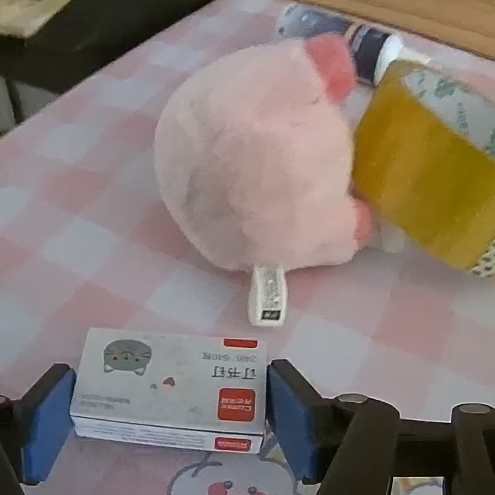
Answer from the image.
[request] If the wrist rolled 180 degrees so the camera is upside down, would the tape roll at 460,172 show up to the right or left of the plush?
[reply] left
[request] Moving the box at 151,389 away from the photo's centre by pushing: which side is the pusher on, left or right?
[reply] right
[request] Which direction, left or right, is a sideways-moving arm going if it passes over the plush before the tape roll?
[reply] right
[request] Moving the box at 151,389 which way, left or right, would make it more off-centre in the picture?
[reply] left
